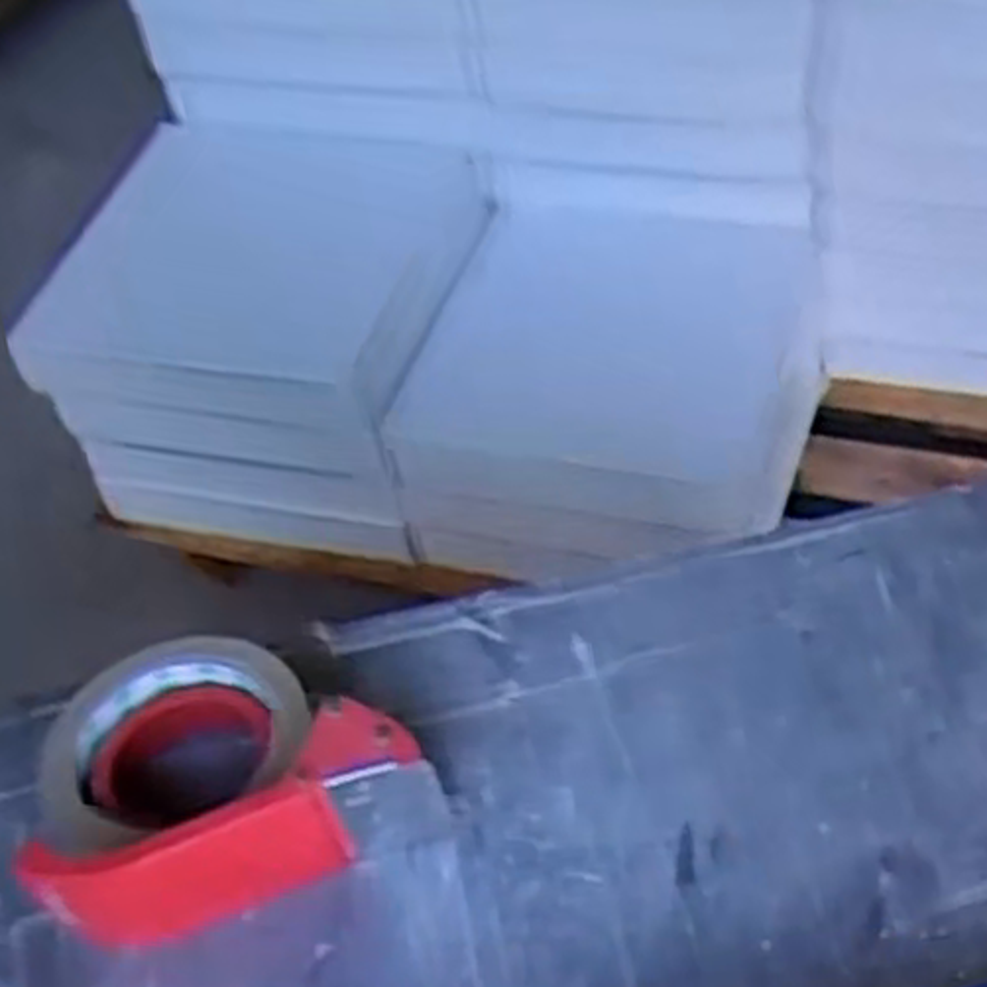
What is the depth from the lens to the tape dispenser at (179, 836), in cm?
56.2
